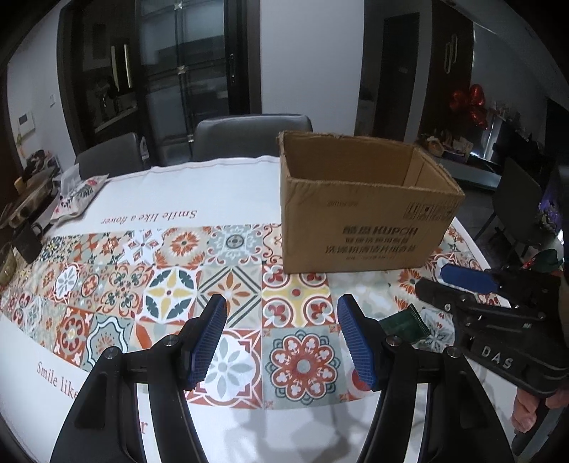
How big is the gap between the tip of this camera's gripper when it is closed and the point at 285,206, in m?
0.114

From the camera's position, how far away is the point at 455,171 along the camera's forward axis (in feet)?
5.743

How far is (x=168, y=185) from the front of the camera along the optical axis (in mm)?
493

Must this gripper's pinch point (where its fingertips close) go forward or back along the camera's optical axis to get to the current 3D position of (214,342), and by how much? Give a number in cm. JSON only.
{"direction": "back", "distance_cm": 3.3}

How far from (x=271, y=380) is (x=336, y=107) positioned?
1.385 m

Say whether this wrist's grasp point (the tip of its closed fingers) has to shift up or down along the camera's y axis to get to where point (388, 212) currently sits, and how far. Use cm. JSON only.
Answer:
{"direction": "up", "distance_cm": 6.7}

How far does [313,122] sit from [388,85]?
226.8 centimetres

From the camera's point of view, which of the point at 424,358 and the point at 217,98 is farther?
the point at 217,98

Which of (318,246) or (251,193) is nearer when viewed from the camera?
(318,246)

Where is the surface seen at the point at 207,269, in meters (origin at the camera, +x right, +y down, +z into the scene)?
(-0.110, 0.040, 0.311)

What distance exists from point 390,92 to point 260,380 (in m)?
3.443

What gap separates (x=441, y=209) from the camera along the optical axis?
8.36 inches

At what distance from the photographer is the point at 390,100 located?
2.346 meters

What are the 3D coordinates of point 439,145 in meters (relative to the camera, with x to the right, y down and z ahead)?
(1.583, -0.965, 1.615)

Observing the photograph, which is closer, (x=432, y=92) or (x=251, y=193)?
(x=251, y=193)

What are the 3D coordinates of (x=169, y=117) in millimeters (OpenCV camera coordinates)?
(-776, -854, 1180)

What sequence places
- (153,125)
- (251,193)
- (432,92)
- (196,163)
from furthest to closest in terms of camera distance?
1. (432,92)
2. (153,125)
3. (196,163)
4. (251,193)

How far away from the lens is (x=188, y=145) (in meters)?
1.362

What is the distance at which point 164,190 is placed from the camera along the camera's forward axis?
479 mm

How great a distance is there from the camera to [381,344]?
0.250 ft

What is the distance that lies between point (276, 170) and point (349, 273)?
33.8 centimetres

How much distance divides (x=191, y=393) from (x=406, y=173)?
1.509ft

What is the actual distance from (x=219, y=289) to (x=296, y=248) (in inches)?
4.70

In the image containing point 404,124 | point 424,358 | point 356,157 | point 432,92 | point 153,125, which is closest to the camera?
point 424,358

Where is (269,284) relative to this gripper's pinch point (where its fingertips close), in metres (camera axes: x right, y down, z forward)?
(-0.017, 0.022, 0.163)

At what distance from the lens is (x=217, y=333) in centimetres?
10.2

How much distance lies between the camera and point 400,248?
266 millimetres
